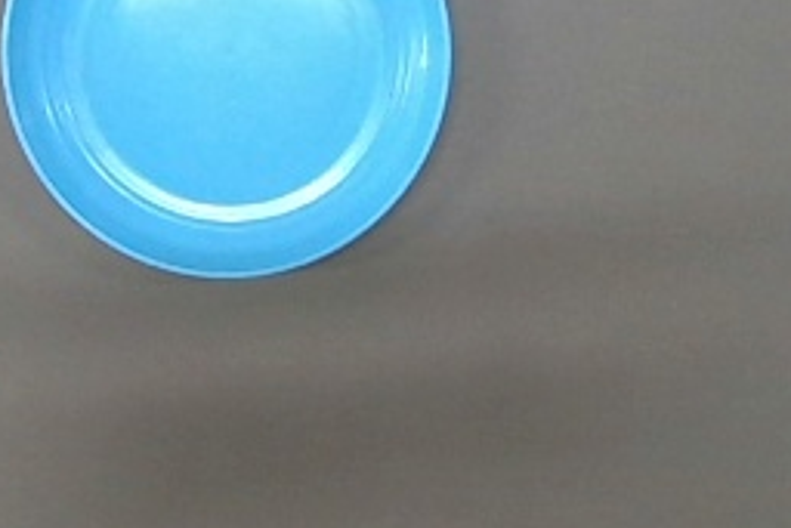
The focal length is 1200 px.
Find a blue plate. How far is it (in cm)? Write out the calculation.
Position in the image: (227, 26)
Opposite edges: (4, 52), (449, 52)
Apparent size = 449 - 4 = 445 px
True size ≈ 19.6 cm
Depth = focal length * true size / apparent size = 1200 * 19.6 / 445 = 52.9 cm
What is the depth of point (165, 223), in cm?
54.6
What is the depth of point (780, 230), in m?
0.55
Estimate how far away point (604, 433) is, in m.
0.56
